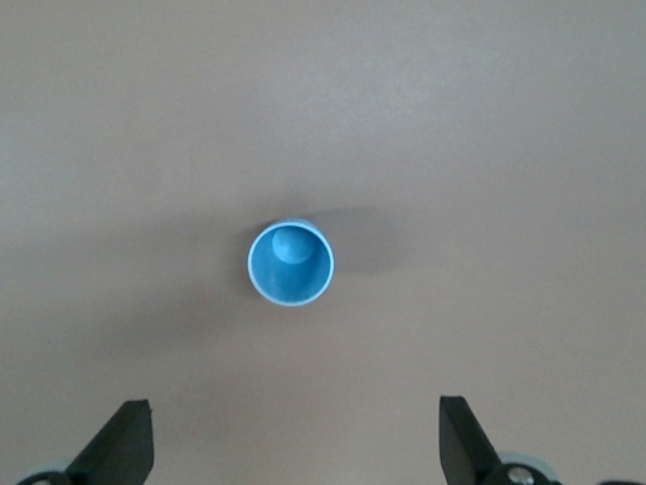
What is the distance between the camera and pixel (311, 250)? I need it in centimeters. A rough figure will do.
approx. 55 centimeters
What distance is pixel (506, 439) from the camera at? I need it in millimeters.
approx. 596 millimeters
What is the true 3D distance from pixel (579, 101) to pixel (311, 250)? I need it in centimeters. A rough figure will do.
approx. 33 centimeters
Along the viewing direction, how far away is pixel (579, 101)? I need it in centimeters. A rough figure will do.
approx. 52 centimeters
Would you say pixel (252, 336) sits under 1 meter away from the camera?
yes
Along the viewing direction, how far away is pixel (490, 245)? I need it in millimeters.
approx. 549 millimeters
